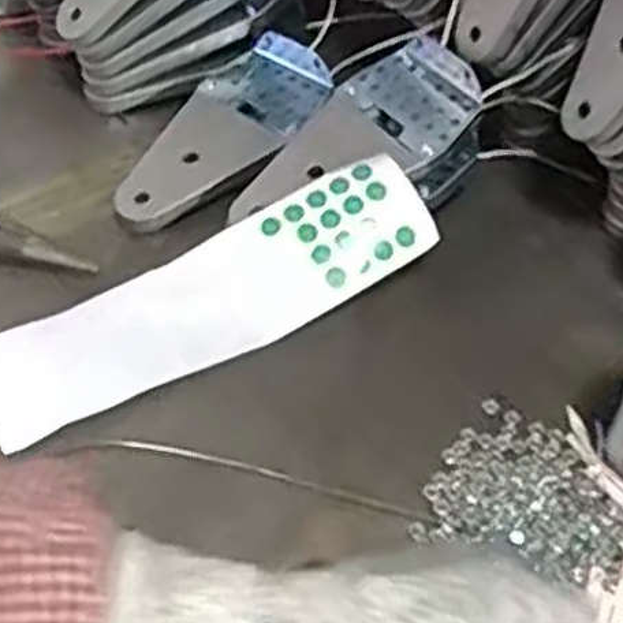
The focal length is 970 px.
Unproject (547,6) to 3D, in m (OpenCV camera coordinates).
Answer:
(0.117, -0.151, 0.478)

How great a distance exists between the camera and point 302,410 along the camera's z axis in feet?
1.42

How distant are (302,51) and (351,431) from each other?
0.750ft

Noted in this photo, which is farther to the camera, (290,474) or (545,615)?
(290,474)

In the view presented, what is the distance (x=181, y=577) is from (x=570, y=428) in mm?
222

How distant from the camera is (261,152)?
514 mm

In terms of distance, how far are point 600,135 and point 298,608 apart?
0.947 feet

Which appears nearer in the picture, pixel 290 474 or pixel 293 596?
pixel 293 596

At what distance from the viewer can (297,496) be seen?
1.353 feet

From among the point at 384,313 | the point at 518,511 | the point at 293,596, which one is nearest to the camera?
the point at 293,596

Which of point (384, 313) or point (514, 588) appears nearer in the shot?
point (514, 588)

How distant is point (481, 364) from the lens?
45.8 centimetres

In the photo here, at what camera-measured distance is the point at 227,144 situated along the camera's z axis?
514 millimetres

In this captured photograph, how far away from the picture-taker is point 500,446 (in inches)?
16.99

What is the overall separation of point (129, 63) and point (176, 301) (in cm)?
16.6

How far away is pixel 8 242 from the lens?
1.521 feet

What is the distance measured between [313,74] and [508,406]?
0.22 m

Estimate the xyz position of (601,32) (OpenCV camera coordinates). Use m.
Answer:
(0.140, -0.135, 0.470)

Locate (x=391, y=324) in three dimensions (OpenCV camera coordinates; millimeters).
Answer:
(37, 5, 463)

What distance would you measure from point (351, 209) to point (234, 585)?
0.750 ft

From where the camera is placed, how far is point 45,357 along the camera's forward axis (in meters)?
0.43

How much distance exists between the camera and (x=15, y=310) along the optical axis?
447 millimetres

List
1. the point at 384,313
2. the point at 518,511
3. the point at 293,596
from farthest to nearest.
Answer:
the point at 384,313
the point at 518,511
the point at 293,596
